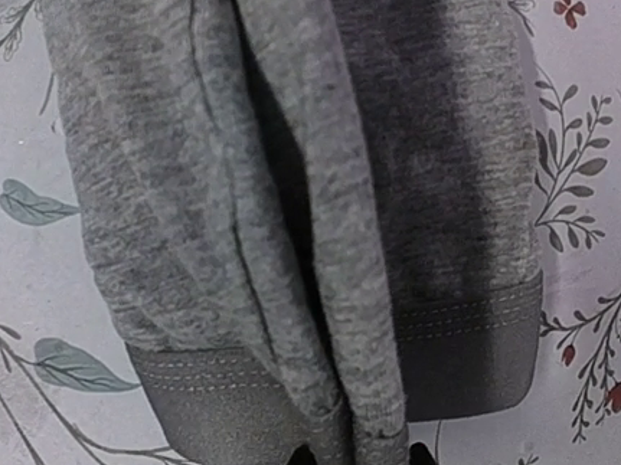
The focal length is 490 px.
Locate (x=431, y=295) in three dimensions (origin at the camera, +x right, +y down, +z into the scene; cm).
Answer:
(2.8, 1.5, 10.9)

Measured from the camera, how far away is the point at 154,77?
0.078m

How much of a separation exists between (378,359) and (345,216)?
0.072ft

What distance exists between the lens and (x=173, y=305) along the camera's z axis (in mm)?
88

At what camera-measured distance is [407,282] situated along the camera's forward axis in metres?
0.109

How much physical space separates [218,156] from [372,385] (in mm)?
42

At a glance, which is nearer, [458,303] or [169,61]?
[169,61]

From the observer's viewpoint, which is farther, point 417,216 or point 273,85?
point 417,216

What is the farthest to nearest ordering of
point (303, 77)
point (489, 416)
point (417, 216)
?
point (489, 416) → point (417, 216) → point (303, 77)

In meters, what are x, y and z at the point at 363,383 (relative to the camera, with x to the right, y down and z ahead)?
(0.008, 0.023, 0.071)

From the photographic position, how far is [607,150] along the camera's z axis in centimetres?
12.9

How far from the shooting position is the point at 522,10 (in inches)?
4.88

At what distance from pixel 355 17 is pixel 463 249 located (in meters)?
0.060

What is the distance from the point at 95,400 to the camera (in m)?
0.123

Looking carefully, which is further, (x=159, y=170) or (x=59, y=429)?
(x=59, y=429)

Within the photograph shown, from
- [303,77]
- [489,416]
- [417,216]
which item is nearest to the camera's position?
[303,77]

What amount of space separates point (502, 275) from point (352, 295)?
0.187ft

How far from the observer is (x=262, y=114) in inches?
2.83

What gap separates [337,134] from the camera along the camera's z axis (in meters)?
0.068

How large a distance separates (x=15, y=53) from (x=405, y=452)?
13.6cm

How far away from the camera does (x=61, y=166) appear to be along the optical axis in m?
0.117

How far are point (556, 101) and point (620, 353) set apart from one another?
0.277ft

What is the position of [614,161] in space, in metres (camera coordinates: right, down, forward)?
(0.093, -0.021, 0.129)
